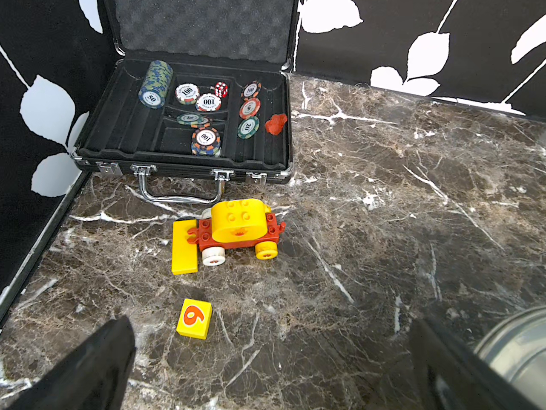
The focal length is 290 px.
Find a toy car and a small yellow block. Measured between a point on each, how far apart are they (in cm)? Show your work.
Toy car: at (235, 224), depth ≈ 30.9 cm
Small yellow block: at (196, 313), depth ≈ 29.1 cm
Gap in the image plane ≈ 8.9 cm
Depth gap = 30.9 - 29.1 = 1.8 cm
Distance = √(gap in the image plane² + depth gap²) = √(8.9² + 1.8²) = 9.1 cm
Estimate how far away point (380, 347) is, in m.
0.317
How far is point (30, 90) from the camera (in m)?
0.341
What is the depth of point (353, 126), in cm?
50.1
